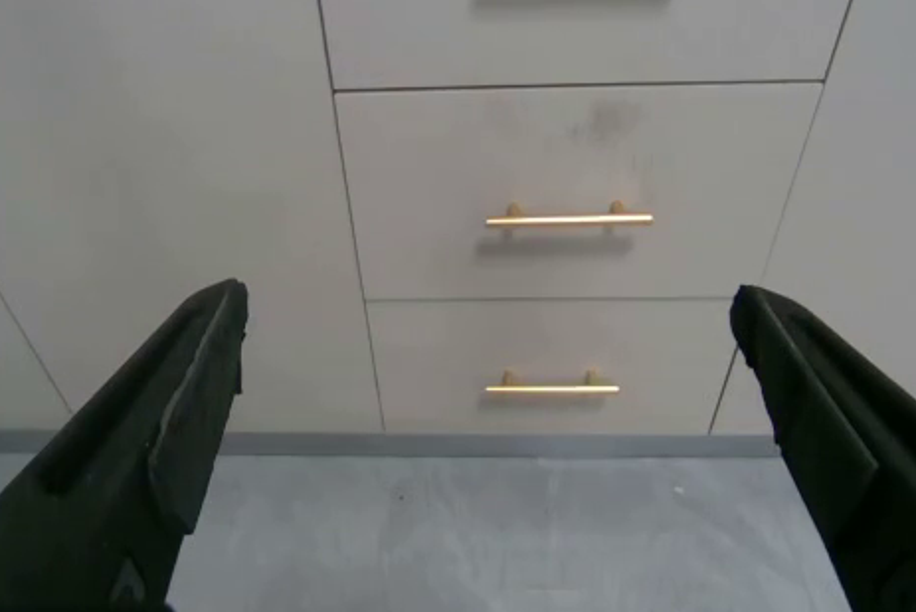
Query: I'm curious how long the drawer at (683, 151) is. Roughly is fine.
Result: 426 mm
